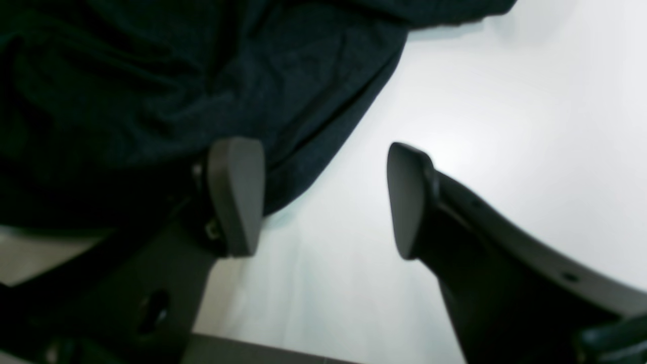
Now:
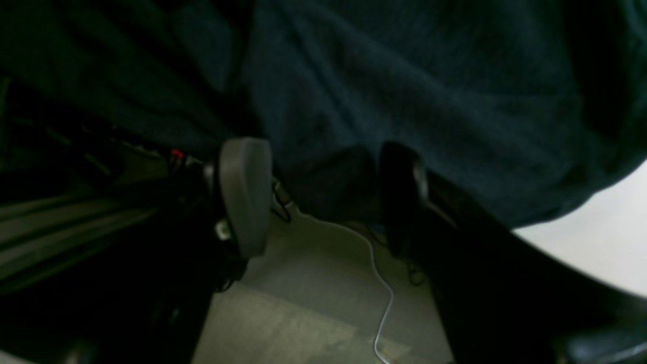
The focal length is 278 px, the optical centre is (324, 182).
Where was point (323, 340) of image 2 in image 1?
out of view
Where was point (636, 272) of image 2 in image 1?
[421, 333]
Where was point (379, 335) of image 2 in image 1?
out of view
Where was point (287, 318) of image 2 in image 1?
out of view
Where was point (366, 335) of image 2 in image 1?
out of view
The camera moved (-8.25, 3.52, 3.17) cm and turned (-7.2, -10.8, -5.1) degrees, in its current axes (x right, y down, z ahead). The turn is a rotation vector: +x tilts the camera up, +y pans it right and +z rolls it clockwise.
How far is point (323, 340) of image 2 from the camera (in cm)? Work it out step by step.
Match in image 1: out of view, so can't triangulate
Depth: about 97.9 cm
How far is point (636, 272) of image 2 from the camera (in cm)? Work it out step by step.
Match in image 1: (421, 333)
Lens distortion: too large to triangulate
Depth: about 15.2 cm
